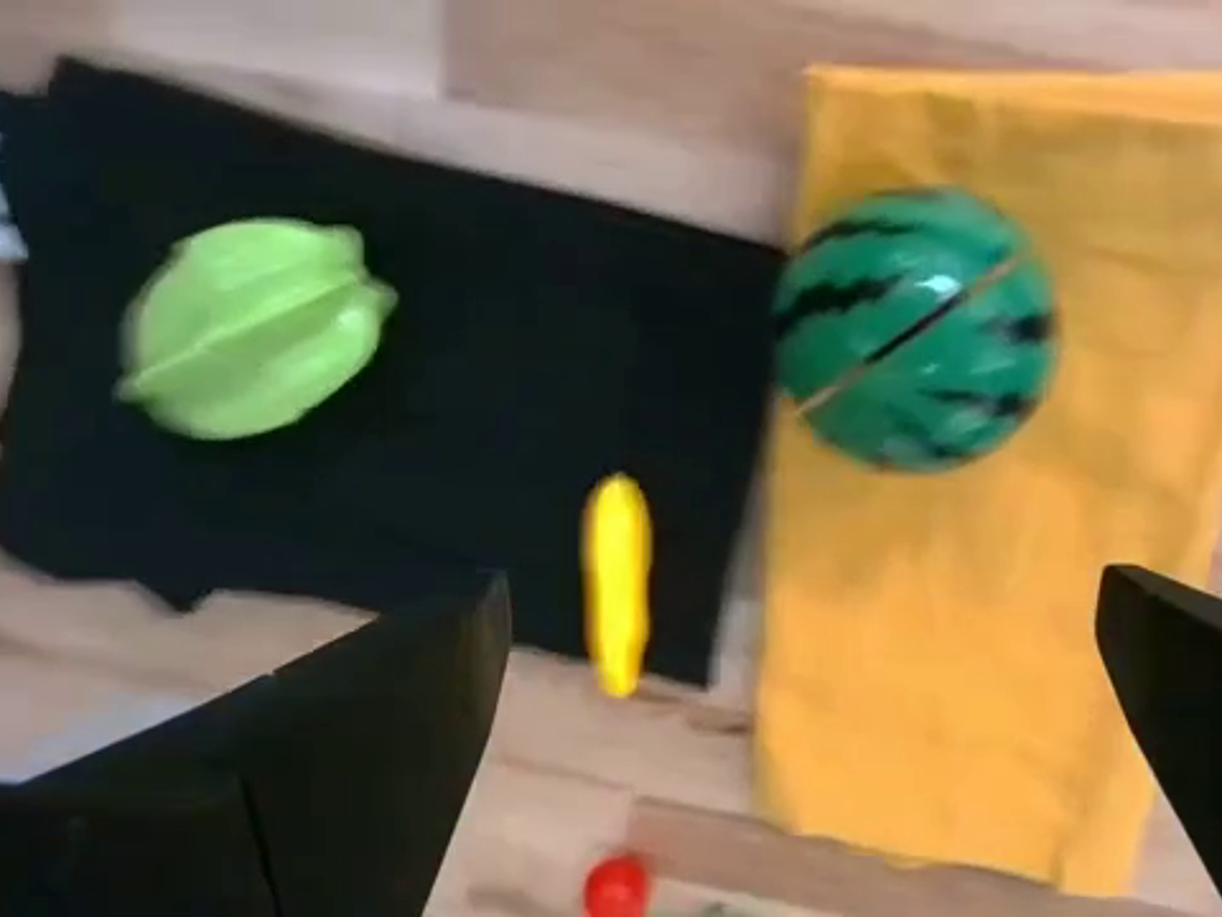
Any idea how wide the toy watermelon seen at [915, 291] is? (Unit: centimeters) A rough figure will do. 6
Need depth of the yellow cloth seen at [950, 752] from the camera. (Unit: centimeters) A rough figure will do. 26
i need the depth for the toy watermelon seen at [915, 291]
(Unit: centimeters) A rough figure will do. 16
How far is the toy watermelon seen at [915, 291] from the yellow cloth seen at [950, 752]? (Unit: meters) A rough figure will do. 0.17
